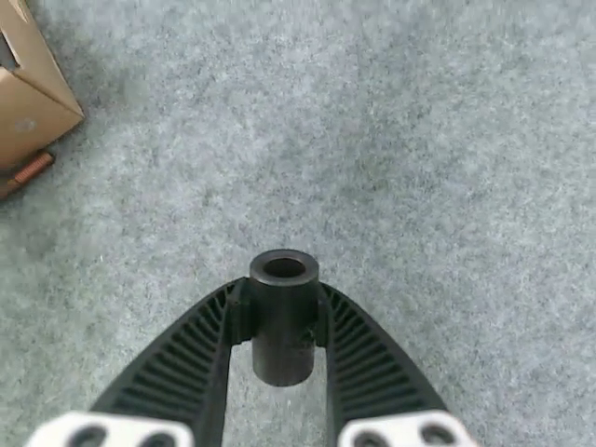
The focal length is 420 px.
> How far into the scene is the point at (413, 311), counting from the camera?
A: 25 cm B: 46 cm C: 84 cm
A
> which one closer to camera, the black sleeve near (284, 326) or the point at (147, 217)?
A: the black sleeve near (284, 326) B: the point at (147, 217)
A
> Is the point at (511, 356) nearer the camera than the point at (226, 47), or is it the reverse?
A: the point at (511, 356) B: the point at (226, 47)
A
> Report the depth value at the point at (510, 243).
A: 47 cm B: 25 cm
B
> is the point at (56, 387) nearer to camera compared to the point at (223, 348)
A: No B: Yes
A
